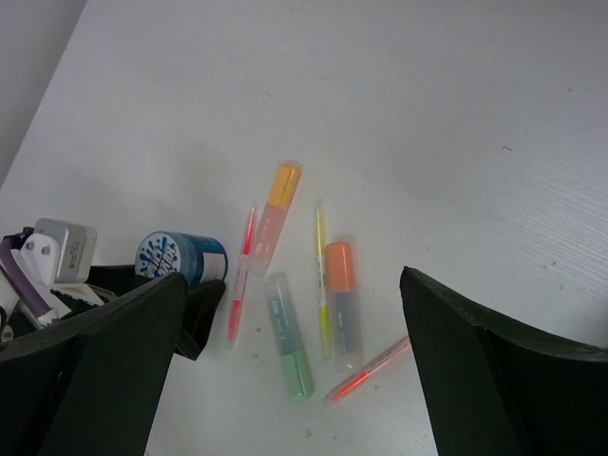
Any thin yellow pen in view? (Y/N) Answer: Y
Is a green marker in the frame? (Y/N) Answer: Y
What distance separates the orange-capped marker @ [344, 309] from the camera in millimetres? No need to be exact. Just the number. Answer: 339
